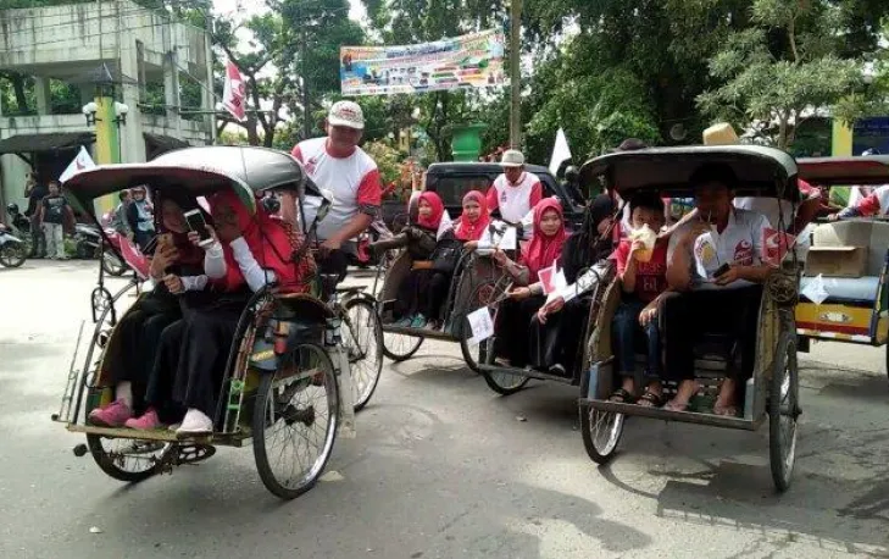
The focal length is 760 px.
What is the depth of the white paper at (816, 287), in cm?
637.1
